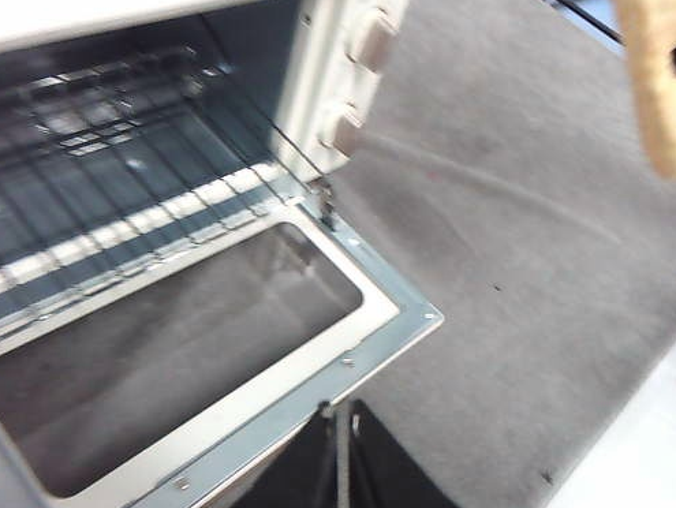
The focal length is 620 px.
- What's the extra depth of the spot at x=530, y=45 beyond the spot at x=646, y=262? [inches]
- Approx. 8.9 in
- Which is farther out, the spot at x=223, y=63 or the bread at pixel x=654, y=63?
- The spot at x=223, y=63
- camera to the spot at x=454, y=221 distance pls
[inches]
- Approx. 22.2 in
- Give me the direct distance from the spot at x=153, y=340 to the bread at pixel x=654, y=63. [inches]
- Approx. 12.6 in
